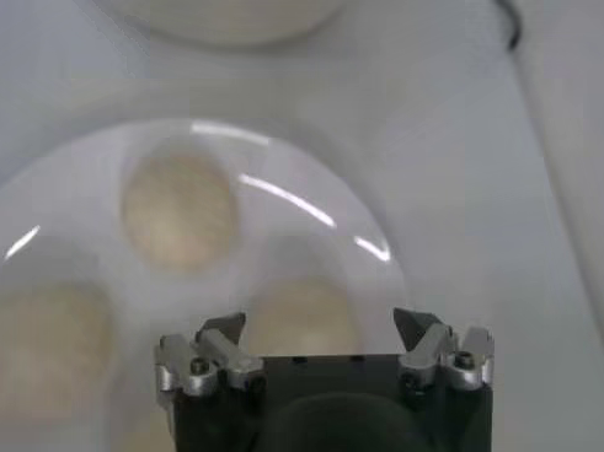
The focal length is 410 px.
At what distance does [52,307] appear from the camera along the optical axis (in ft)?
0.882

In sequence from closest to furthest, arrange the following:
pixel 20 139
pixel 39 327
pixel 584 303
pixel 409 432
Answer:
1. pixel 409 432
2. pixel 39 327
3. pixel 20 139
4. pixel 584 303

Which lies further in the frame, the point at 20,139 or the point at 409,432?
the point at 20,139

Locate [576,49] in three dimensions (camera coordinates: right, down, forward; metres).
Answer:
(0.249, -0.160, 0.362)

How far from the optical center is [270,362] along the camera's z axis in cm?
16.0

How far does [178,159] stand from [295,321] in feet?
0.488

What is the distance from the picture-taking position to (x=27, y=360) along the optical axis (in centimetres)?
25.8

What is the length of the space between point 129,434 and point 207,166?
0.624 ft

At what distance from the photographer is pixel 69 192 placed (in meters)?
0.283

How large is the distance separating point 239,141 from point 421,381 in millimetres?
227

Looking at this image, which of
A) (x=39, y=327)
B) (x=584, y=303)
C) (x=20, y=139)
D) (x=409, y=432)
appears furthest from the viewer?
(x=584, y=303)

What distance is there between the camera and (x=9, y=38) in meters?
0.327

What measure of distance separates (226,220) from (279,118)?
10.5 cm

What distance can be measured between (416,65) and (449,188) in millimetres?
130

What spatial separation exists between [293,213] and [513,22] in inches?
12.72

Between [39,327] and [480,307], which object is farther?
[480,307]

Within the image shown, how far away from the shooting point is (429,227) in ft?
1.135

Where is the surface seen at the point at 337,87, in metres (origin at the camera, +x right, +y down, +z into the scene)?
(0.033, -0.126, 0.372)

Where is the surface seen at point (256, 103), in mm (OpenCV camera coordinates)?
(-39, -105, 352)

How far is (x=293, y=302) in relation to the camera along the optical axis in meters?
0.302

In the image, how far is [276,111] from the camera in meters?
0.353

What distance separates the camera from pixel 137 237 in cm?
29.3

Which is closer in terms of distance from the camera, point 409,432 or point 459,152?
point 409,432
